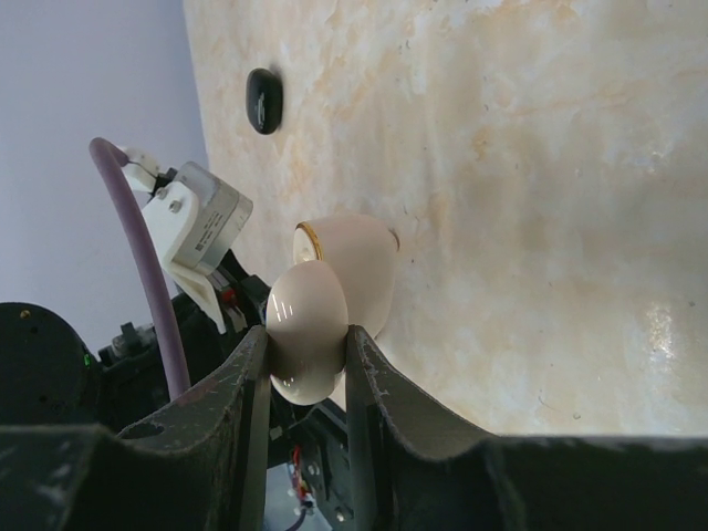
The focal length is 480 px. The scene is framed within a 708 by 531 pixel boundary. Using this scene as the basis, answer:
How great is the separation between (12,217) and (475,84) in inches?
27.86

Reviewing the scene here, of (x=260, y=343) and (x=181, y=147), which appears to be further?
(x=181, y=147)

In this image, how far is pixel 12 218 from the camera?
2.168ft

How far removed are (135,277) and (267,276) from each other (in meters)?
0.314

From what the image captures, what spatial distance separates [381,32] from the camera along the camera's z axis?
0.270 m

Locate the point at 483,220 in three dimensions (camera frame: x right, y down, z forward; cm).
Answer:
(6.0, -2.1, 22.7)

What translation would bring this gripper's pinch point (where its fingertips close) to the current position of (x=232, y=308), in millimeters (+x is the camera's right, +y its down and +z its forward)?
(-48, 0, 91)

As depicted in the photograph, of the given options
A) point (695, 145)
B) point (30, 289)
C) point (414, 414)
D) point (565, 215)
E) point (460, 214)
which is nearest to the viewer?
point (414, 414)

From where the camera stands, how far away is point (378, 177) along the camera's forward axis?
30.0 cm

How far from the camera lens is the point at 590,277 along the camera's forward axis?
18.3 cm

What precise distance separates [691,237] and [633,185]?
24mm

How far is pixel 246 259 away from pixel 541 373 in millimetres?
480

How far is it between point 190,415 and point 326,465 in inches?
17.12

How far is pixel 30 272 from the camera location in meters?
0.679

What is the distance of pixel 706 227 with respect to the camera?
0.146 m

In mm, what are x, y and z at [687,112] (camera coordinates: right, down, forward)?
(97, -45, 145)

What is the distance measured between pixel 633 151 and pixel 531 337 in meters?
0.089

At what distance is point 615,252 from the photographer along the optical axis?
17.2cm

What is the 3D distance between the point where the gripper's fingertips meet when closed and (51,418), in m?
0.096

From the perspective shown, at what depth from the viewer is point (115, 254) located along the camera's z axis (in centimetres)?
73.0

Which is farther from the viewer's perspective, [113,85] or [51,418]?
[113,85]

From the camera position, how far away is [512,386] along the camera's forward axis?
23.0cm

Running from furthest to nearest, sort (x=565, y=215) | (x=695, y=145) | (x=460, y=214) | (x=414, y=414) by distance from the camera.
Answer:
(x=460, y=214)
(x=565, y=215)
(x=695, y=145)
(x=414, y=414)

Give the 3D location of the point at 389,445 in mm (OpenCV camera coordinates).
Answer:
(5, 25, 68)

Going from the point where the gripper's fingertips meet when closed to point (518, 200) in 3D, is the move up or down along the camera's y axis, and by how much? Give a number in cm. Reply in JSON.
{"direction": "up", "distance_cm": 4.9}

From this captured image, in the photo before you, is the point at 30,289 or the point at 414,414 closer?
the point at 414,414

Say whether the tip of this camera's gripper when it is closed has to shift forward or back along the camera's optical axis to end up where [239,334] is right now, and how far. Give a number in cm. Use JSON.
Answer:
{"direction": "forward", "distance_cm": 8.8}
